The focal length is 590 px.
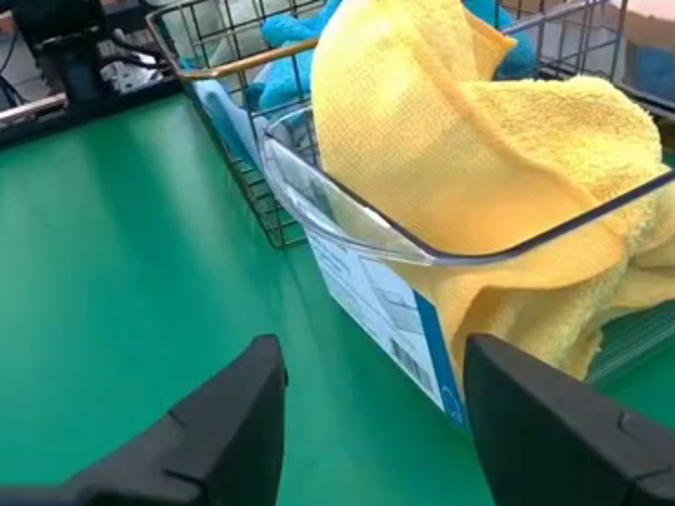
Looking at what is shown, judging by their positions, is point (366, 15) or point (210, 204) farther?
point (210, 204)

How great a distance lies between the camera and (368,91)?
8.08 inches

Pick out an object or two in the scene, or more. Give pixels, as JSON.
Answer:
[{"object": "clear plastic bin", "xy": [355, 301]}]

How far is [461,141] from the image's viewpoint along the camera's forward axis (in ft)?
0.67

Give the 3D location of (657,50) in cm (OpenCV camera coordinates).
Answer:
(28.3, -17.9, 53.2)

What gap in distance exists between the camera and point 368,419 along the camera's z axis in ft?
0.84

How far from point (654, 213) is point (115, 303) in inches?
11.78

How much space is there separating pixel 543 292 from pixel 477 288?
39 millimetres

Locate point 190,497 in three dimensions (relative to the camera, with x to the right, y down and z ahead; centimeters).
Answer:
(-1.3, 2.2, 5.2)

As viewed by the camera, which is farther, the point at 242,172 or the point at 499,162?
the point at 242,172

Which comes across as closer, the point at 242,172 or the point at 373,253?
the point at 373,253

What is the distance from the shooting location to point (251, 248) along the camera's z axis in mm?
385

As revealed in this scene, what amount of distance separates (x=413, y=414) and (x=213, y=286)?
6.23 inches

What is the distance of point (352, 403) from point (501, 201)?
113 mm

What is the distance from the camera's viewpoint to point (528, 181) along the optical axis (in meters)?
0.22

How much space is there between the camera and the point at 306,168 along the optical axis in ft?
0.74

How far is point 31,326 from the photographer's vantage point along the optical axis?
1.181 feet

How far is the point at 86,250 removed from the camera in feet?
1.40
